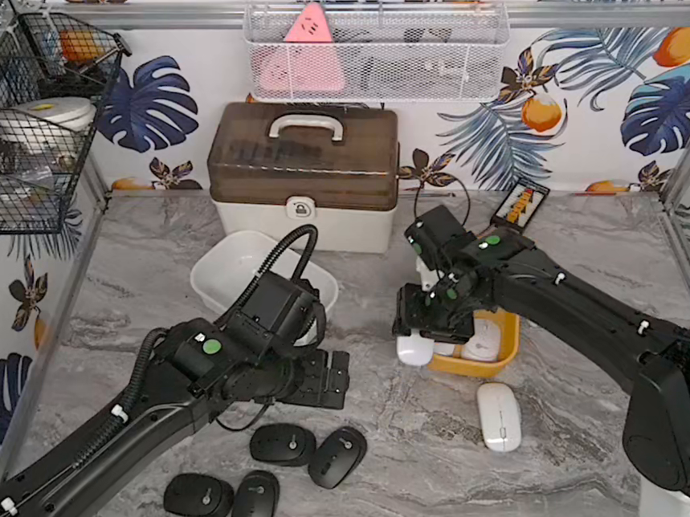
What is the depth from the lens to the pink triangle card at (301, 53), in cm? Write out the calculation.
Edge pixels: (301, 12), (301, 94)
Physical size: about 11.9 cm
Size in pixels = 94 - 12 = 82 px
Focal length: about 600 px
Distance from the camera = focal length * physical size / size in pixels = 600 * 11.9 / 82 = 87.1 cm
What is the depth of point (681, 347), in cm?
52.6
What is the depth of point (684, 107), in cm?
109.8
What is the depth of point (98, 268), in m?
1.124
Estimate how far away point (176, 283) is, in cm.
110.8
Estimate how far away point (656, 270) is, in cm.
111.8
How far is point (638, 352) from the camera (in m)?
0.518
